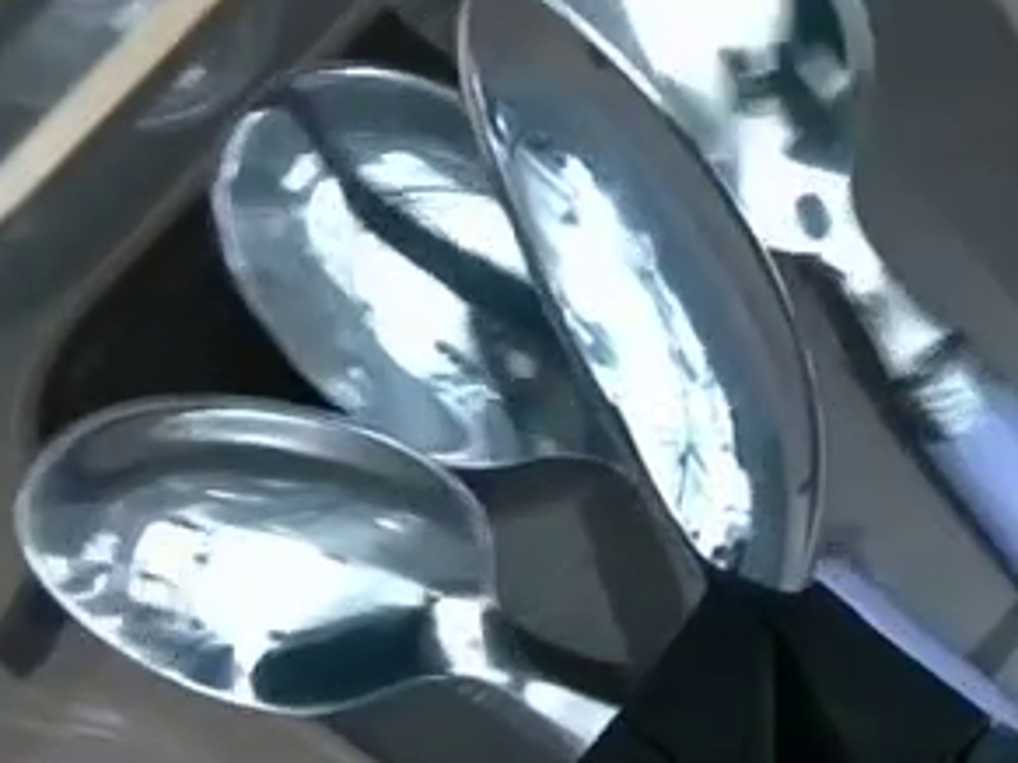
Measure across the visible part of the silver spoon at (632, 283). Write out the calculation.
Physical size ≈ 1.6 cm
Opposite edges: (564, 328), (735, 218)
Apparent size = √((735 − 564)² + (328 − 218)²) = 203 px
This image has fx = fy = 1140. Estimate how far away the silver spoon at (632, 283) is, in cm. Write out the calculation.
Distance = focal length × physical size ÷ apparent size = 1140 × 1.6 ÷ 203 = 9.0 cm
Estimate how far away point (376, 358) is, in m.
0.114
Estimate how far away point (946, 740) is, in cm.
7.2
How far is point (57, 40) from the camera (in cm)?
11.0
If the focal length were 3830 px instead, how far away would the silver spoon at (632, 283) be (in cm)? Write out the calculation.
Distance = focal length × physical size ÷ apparent size = 3830 × 1.6 ÷ 203 = 30.2 cm
